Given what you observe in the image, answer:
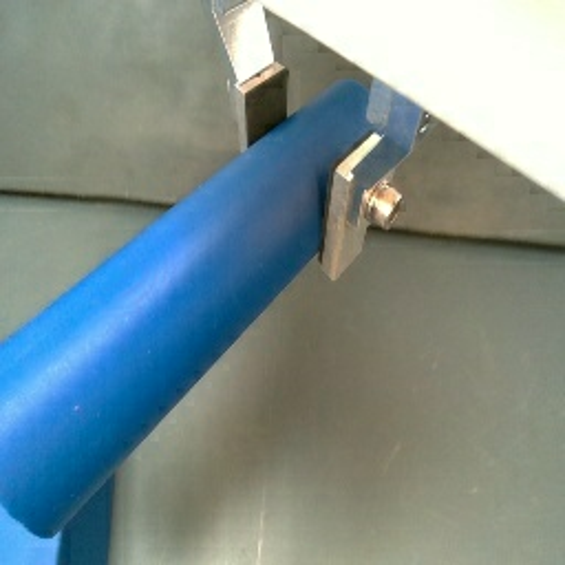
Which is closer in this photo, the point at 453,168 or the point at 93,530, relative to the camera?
the point at 93,530

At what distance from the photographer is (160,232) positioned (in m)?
0.118

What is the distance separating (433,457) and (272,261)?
0.143m

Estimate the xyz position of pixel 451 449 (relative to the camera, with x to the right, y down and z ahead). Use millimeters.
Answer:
(103, 73, 202)

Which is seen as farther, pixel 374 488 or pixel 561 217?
pixel 561 217

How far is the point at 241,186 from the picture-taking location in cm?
12.9

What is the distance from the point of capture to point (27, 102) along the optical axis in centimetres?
28.3

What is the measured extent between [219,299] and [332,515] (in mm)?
123

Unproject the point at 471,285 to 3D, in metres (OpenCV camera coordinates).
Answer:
(0.147, 0.000, 0.259)

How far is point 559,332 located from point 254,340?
21.3 centimetres

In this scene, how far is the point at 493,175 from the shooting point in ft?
0.862

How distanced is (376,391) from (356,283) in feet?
0.215

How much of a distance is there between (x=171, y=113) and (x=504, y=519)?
0.301 metres

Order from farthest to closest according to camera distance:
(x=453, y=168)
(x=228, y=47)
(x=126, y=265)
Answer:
(x=453, y=168) > (x=228, y=47) > (x=126, y=265)

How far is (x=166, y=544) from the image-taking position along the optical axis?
0.178 m

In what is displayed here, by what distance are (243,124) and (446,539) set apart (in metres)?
0.187

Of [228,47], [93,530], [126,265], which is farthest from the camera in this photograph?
[93,530]

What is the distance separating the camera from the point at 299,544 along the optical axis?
7.02 inches

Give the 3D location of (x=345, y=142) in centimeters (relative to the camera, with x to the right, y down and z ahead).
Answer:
(3.0, -4.6, 14.8)

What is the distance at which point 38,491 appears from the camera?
0.299 feet

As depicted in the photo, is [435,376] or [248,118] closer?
[248,118]

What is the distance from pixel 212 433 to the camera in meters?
0.205

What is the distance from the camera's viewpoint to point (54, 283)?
10.08 inches
